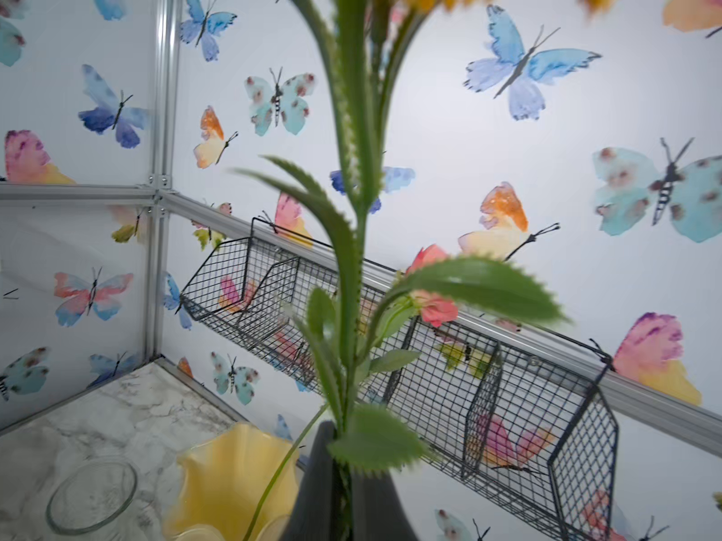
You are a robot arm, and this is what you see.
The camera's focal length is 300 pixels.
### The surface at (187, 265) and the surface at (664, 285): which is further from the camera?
surface at (187, 265)

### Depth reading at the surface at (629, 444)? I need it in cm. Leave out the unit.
42.8

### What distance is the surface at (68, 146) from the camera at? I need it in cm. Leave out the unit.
49.0

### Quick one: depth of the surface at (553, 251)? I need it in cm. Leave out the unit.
42.4

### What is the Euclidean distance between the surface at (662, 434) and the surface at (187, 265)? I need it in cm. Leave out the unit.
85.3

